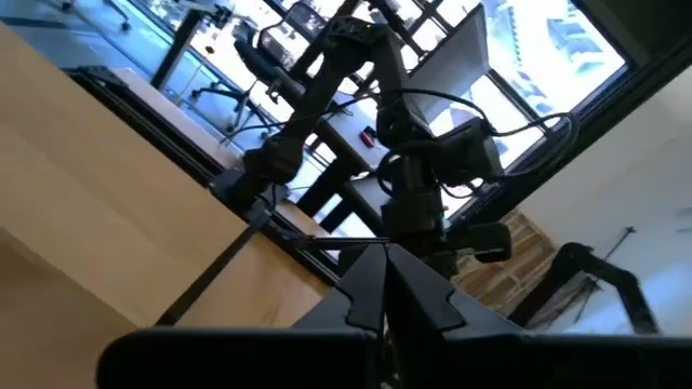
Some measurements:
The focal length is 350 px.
What's the camera's distance to point (x=408, y=269)?
=> 3.4 inches
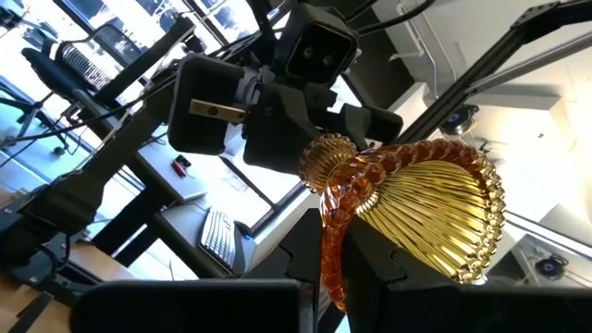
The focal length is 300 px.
What's the camera's distance to point (x=536, y=125)?
=> 90.6 inches
